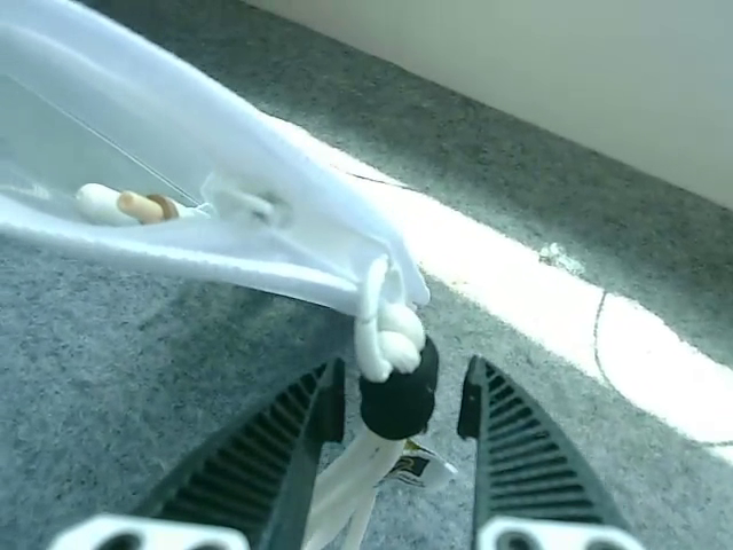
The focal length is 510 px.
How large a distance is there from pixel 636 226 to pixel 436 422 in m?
0.208

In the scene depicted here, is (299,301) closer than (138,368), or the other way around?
(138,368)

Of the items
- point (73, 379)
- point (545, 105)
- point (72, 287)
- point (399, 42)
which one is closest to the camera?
point (73, 379)

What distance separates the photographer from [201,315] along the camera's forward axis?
0.281 meters

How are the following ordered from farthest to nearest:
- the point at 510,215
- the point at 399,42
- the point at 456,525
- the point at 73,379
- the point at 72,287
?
the point at 399,42
the point at 510,215
the point at 72,287
the point at 73,379
the point at 456,525

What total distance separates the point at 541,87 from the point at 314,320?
0.863 ft

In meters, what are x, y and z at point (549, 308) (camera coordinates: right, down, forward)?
(0.099, 0.019, 0.302)

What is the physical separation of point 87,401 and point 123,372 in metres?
0.020

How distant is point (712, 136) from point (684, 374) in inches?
6.90

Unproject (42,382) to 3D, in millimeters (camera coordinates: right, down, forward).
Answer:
(-163, 52, 250)

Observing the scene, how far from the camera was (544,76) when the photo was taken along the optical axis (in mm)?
396

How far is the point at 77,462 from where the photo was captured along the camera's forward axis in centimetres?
22.7

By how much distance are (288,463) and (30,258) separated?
279 mm

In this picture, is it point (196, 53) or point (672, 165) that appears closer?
point (672, 165)

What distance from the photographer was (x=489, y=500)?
0.083m

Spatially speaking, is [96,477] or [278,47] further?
[278,47]

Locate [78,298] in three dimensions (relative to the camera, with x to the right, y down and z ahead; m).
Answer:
(-0.164, 0.013, 0.283)

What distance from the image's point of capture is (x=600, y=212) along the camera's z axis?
1.180 feet

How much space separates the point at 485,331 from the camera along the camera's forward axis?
28.8 cm

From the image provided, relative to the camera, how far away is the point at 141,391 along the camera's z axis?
0.822ft

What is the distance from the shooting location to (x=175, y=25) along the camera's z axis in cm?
48.4

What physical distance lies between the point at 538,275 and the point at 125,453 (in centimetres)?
24.2

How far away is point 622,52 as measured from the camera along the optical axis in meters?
0.353
